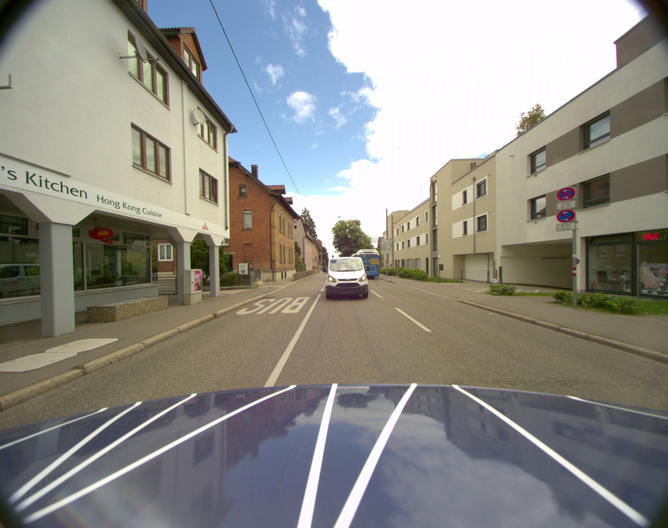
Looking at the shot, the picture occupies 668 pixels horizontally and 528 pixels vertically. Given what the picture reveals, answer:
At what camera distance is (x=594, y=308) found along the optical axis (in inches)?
282

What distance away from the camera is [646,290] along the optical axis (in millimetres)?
9271

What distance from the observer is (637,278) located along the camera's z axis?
9.47 meters

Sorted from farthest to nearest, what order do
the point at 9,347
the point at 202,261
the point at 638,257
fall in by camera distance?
1. the point at 202,261
2. the point at 638,257
3. the point at 9,347

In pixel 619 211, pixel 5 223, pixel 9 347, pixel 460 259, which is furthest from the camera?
pixel 460 259

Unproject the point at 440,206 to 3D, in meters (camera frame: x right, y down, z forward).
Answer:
(12.06, -6.94, 26.91)

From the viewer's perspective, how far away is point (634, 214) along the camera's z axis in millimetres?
9371

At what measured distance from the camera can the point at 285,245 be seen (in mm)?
27754

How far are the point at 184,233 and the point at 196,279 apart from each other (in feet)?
6.20

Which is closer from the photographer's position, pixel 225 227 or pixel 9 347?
pixel 9 347

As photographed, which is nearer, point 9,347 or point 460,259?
point 9,347

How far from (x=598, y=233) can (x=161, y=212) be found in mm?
18216

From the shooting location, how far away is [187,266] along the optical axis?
9.69 metres

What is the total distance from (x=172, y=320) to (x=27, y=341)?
277 centimetres

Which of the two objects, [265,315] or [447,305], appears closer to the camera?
[265,315]

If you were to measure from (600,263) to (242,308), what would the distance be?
17009 millimetres

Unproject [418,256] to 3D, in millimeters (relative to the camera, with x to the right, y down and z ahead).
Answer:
(12163, -1476, 34359)

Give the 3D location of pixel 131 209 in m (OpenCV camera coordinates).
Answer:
(-6.14, -1.72, 7.05)

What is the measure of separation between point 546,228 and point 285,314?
1509 cm

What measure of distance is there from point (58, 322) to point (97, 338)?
791mm

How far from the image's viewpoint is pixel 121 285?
978 cm

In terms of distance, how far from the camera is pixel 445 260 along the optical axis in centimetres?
2592

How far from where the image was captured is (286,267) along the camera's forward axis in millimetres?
27906
